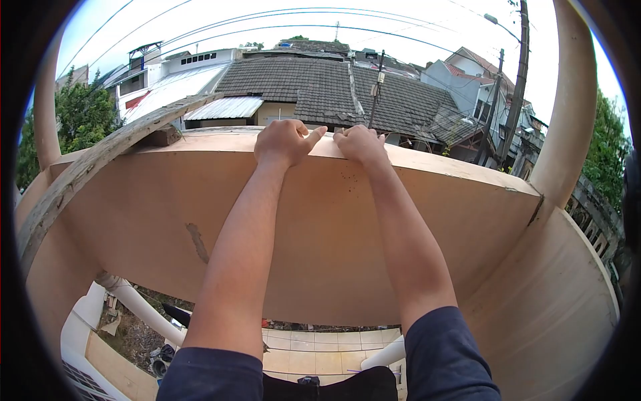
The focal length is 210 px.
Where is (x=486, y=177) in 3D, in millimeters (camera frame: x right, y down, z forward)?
(472, -69, 469)

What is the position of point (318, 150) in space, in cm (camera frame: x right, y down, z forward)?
(-1.7, -10.1, 40.3)

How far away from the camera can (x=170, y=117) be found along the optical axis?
431mm

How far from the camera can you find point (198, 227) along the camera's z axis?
509mm

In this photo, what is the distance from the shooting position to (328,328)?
10.966 feet

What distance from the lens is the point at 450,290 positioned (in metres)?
0.24

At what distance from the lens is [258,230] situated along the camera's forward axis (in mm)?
242

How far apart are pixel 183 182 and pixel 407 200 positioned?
0.51 metres

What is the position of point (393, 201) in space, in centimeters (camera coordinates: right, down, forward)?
(10.5, 0.1, 31.2)

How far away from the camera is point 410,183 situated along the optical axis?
0.44 meters

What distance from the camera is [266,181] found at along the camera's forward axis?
0.980 feet

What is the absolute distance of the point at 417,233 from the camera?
0.28 metres

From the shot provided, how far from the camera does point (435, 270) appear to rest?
0.25 meters
